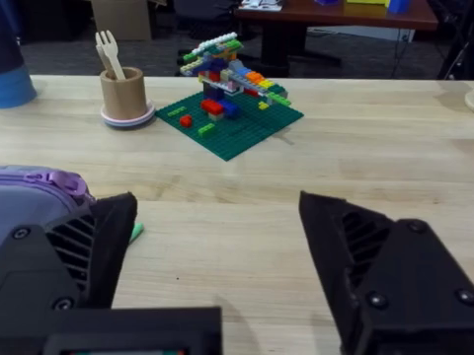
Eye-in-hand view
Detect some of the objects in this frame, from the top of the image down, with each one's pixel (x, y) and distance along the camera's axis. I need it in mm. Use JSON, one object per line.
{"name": "cardboard box", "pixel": [126, 20], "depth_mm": 2995}
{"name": "brown desk", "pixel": [283, 34], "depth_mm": 1362}
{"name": "wooden fork", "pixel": [107, 41], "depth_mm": 508}
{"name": "wooden cup", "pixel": [123, 100], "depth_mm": 493}
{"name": "colorful lego model", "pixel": [237, 107], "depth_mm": 510}
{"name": "green lego baseplate", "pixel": [252, 125], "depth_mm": 511}

